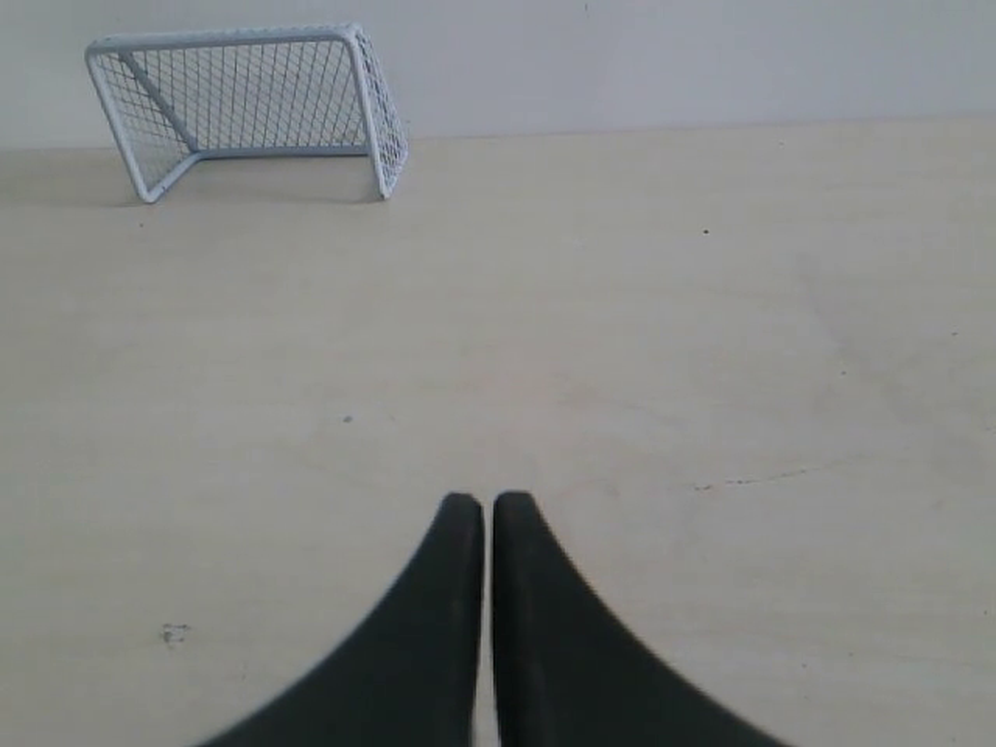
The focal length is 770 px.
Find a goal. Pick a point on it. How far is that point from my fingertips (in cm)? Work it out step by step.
Where the fingertips would meet: pixel (492, 545), depth: about 12.0 cm
Goal: pixel (251, 101), depth: about 65.7 cm
Ahead = object depth - fingertip depth = 65.7 - 12.0 = 53.7 cm
Right of the fingertips: about -20.8 cm
Down from the fingertips: about -23.6 cm
Distance = sqrt(ahead^2 + right^2 + down^2) = sqrt(53.7^2 + (-20.8)^2 + (-23.6)^2) = 62.2 cm
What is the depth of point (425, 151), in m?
0.665
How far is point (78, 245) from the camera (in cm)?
58.0
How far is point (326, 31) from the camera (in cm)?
52.2
